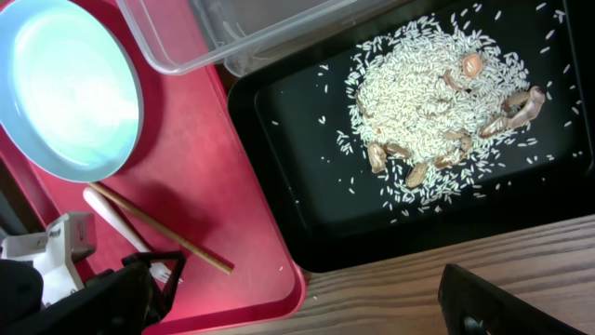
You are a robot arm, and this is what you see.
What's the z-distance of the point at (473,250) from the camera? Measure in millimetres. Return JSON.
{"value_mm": 278}
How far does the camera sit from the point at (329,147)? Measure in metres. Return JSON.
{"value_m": 0.279}
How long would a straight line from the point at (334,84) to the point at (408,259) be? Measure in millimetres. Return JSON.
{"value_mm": 182}
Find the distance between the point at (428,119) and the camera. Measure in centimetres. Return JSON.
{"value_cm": 25.0}
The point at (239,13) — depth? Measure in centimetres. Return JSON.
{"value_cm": 26.1}
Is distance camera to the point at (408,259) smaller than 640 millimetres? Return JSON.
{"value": true}
